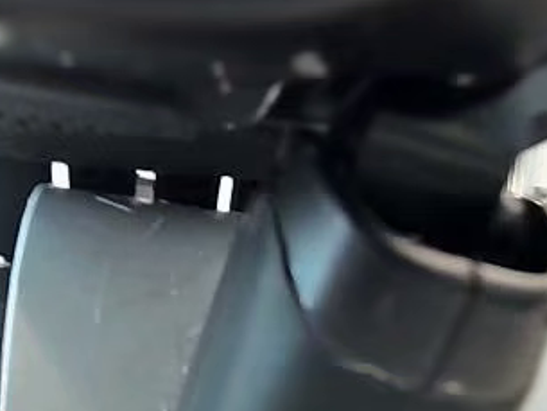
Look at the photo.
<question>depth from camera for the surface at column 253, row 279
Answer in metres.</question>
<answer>0.062 metres from the camera.</answer>
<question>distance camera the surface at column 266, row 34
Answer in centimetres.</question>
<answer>I'd estimate 5.7 centimetres.</answer>
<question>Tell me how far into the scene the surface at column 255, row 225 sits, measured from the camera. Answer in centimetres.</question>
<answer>The depth is 6.8 centimetres.</answer>
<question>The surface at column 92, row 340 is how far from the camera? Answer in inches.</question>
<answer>3.1 inches.</answer>
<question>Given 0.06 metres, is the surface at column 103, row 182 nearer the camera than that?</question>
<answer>no</answer>
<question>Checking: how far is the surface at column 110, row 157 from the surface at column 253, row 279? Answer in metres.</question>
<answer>About 0.041 metres apart.</answer>
